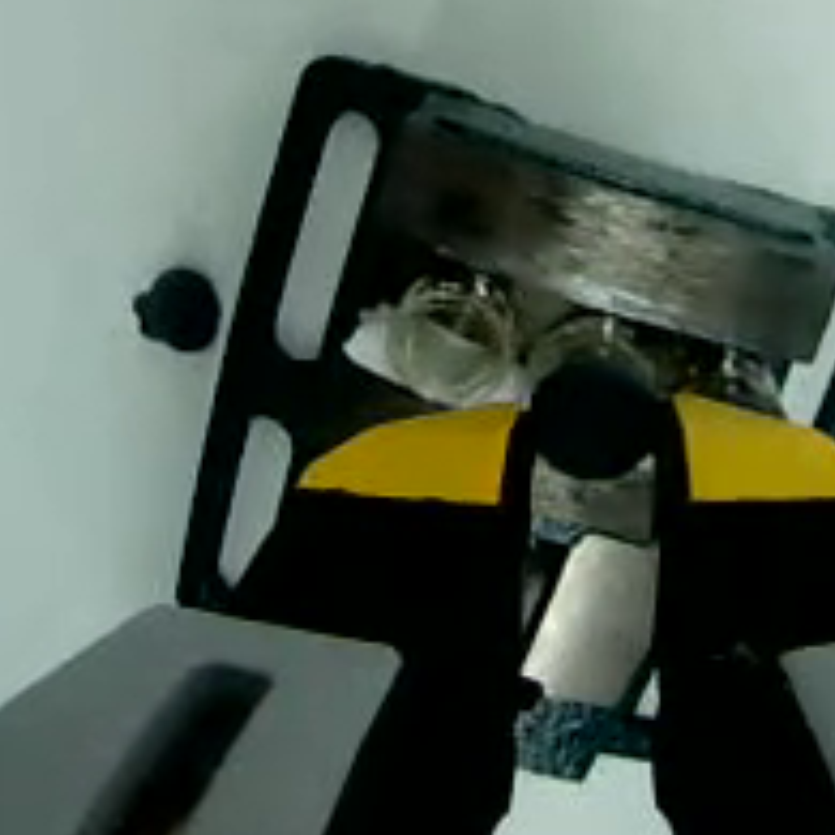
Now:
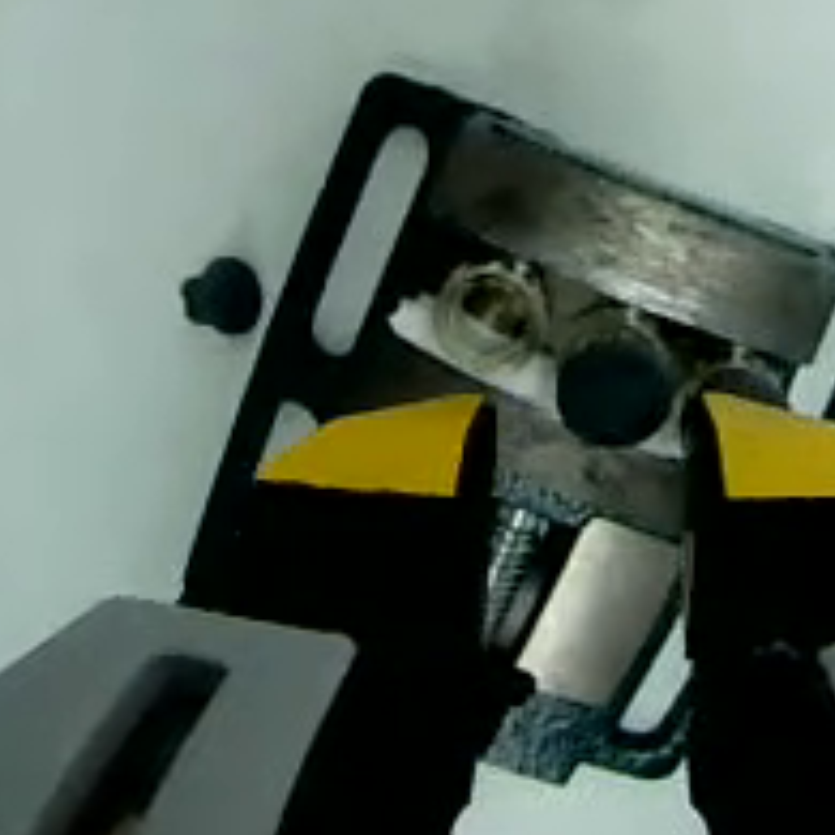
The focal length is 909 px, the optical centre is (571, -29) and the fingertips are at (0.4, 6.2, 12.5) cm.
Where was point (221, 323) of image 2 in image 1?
[177, 339]
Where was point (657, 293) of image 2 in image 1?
[635, 297]
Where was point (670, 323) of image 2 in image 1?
[651, 330]
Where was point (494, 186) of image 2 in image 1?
[446, 191]
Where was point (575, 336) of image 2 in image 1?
[549, 351]
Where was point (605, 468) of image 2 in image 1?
[595, 491]
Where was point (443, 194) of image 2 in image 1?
[392, 202]
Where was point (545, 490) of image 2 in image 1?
[539, 511]
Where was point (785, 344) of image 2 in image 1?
[779, 342]
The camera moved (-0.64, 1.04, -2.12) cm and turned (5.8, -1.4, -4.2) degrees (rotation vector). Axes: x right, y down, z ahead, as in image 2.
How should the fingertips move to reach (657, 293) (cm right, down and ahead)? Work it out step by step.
Match in image 1: (635, 297)
Lens distortion: small
With the camera's turn undone = (635, 297) rotated by (-5.8, 1.4, 4.2) degrees = (632, 411)
Parallax in y = 411 - 293 = 118 px
Pixels from centre = 411 - (-29) = 440 px
Depth = (focal length * move down - pixels from centre * move ahead) / parallax = (909 * 1.04 - 440 * (-2.12)) / 118 = (945.36 - (-932.8)) / 118 = 1878.16 / 118 = 15.9 cm
Right of the camera: about 1.6 cm
Down from the camera: about 5.9 cm
Offset = (right, down, depth) - fingertips = (1.6, 5.9, 15.9) - (0.4, 6.2, 12.5) = (1.2, -0.3, 3.4) cm
Would the fingertips close on that exact spot? no
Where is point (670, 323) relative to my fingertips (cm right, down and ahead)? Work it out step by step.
Match in image 1: (651, 330)
Lens distortion: large, but it mostly cancels out here
With the camera's turn undone = (651, 330) rotated by (-5.8, 1.4, 4.2) degrees = (646, 448)
Parallax in y = 448 - 323 = 125 px
Pixels from centre = 448 - (-29) = 477 px
Depth = (focal length * move down - pixels from centre * move ahead) / parallax = (909 * 1.04 - 477 * (-2.12)) / 125 = (945.36 - (-1011.24)) / 125 = 1956.6 / 125 = 15.7 cm
Right of the camera: about 1.8 cm
Down from the camera: about 6.4 cm
Offset = (right, down, depth) - fingertips = (1.8, 6.4, 15.7) - (0.4, 6.2, 12.5) = (1.4, 0.2, 3.2) cm
Would the fingertips close on that exact spot? no
